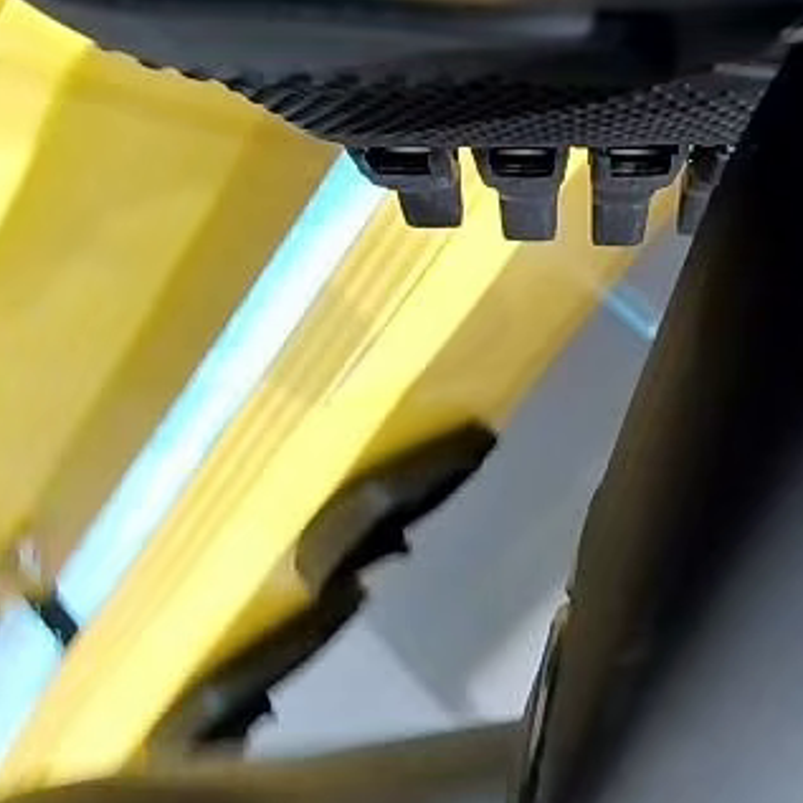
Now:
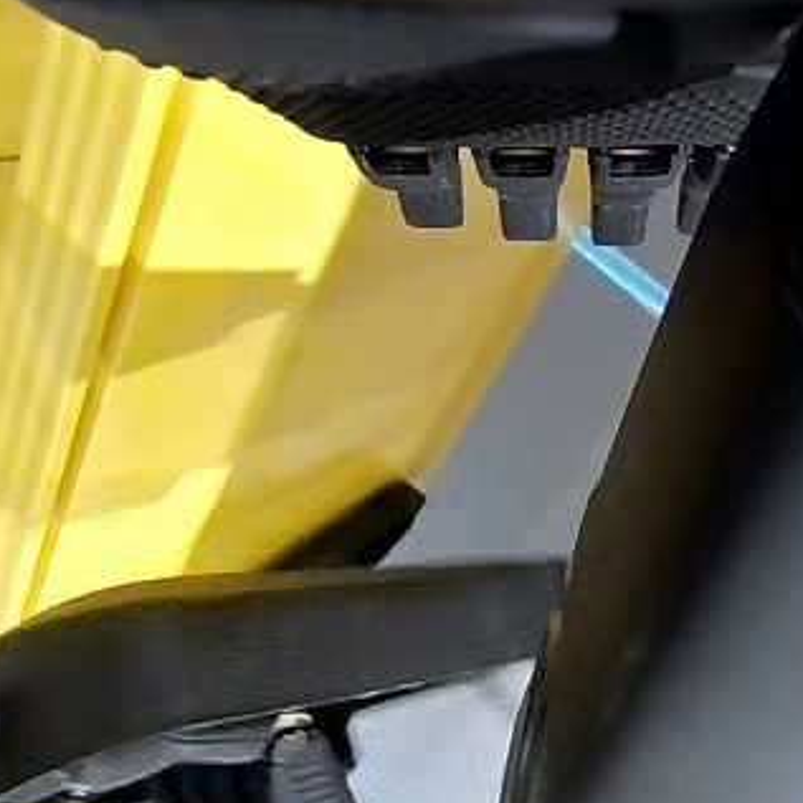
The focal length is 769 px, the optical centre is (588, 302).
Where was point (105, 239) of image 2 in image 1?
hidden
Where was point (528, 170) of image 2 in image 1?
on the gripper
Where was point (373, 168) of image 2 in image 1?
on the gripper
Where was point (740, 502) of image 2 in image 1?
on the gripper
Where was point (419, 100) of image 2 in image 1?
on the gripper
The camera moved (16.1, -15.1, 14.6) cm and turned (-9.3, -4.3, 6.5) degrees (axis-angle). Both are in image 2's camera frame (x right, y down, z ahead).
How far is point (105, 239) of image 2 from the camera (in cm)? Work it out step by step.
Same point in image 1: hidden, so can't triangulate
Depth ~ 26.6 cm
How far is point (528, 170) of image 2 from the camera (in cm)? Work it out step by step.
Same point in image 1: it moves with the camera, so can't triangulate
Depth ~ 14.0 cm
